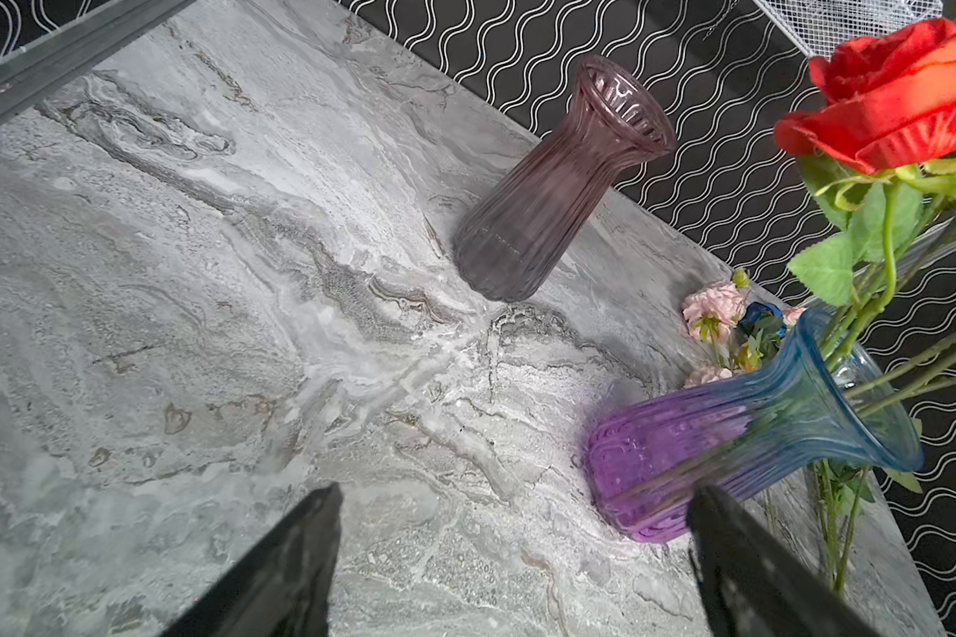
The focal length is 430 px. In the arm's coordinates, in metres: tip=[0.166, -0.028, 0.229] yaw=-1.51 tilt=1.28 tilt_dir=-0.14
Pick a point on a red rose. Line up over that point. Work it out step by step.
Red rose: pixel (911, 88)
Spot straight below the gripper: (289, 629)
Offset right in the image ~ 0.116 m
Offset up in the image ~ 0.139 m
Image right, in the arm's axes = (cos(yaw), sin(yaw)) = (cos(-1.51), sin(-1.51)) = (0.061, -0.998)
Image up, in the arm's axes = (-sin(yaw), cos(yaw)) = (0.998, 0.061)
Move = offset right * image right + offset up * image up = 0.116 * (0.061, -0.998) + 0.139 * (0.998, 0.061) = (0.146, -0.107) m
New position = tip + move = (0.166, -0.028) + (0.146, -0.107) = (0.312, -0.135) m
Distance to move = sqrt(0.146**2 + (-0.107)**2) = 0.181 m
Lined up already (within 0.02 m)? 0.181 >= 0.02, so no
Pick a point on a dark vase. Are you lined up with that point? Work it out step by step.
Dark vase: pixel (513, 237)
Spot straight below the gripper: (289, 629)
Offset right in the image ~ 0.084 m
Offset up in the image ~ 0.262 m
Image right, in the arm's axes = (cos(yaw), sin(yaw)) = (cos(-1.51), sin(-1.51)) = (0.061, -0.998)
Image up, in the arm's axes = (-sin(yaw), cos(yaw)) = (0.998, 0.061)
Move = offset right * image right + offset up * image up = 0.084 * (0.061, -0.998) + 0.262 * (0.998, 0.061) = (0.267, -0.068) m
New position = tip + move = (0.166, -0.028) + (0.267, -0.068) = (0.433, -0.096) m
Distance to move = sqrt(0.267**2 + (-0.068)**2) = 0.276 m
Lined up (within 0.02 m)? 0.276 >= 0.02, so no
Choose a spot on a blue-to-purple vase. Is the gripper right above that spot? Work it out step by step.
Blue-to-purple vase: pixel (738, 431)
Spot straight below the gripper: (289, 629)
Offset right in the image ~ 0.225 m
Offset up in the image ~ 0.101 m
Image right, in the arm's axes = (cos(yaw), sin(yaw)) = (cos(-1.51), sin(-1.51)) = (0.061, -0.998)
Image up, in the arm's axes = (-sin(yaw), cos(yaw)) = (0.998, 0.061)
Move = offset right * image right + offset up * image up = 0.225 * (0.061, -0.998) + 0.101 * (0.998, 0.061) = (0.115, -0.218) m
New position = tip + move = (0.166, -0.028) + (0.115, -0.218) = (0.281, -0.246) m
Distance to move = sqrt(0.115**2 + (-0.218)**2) = 0.246 m
Lined up (within 0.02 m)? 0.246 >= 0.02, so no
